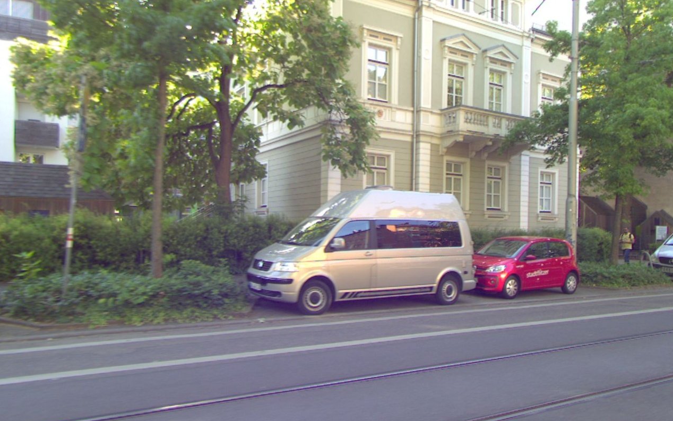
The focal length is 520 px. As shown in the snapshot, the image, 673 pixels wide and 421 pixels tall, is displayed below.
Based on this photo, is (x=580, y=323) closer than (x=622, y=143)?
Yes

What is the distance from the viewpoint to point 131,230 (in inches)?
514

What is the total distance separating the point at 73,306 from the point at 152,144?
3.00 metres

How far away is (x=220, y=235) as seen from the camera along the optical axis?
14269mm

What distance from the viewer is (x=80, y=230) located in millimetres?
12571

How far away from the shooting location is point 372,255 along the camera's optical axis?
10.5 meters

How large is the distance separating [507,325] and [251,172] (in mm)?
13170

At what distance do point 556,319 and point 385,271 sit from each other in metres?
3.32

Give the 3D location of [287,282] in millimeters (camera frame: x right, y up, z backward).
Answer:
(-905, -1273, -9563)

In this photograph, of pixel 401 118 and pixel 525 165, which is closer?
pixel 401 118

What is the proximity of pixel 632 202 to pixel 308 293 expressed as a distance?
2854 cm

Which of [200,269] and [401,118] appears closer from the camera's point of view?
[200,269]

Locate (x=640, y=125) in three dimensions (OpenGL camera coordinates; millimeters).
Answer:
(9641, 2568, -16903)

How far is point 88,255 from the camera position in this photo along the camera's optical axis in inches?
502

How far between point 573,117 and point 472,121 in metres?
3.53

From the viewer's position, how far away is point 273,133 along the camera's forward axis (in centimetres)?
2142

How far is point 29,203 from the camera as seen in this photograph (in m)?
13.1

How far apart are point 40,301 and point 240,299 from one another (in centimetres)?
338

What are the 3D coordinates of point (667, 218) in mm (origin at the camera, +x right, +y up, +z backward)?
(18649, -430, -29841)

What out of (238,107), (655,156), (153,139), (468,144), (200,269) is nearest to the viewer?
(153,139)

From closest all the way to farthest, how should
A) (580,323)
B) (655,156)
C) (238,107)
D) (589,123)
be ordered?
(580,323) → (238,107) → (589,123) → (655,156)

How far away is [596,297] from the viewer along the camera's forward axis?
40.8ft

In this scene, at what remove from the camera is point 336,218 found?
1030cm
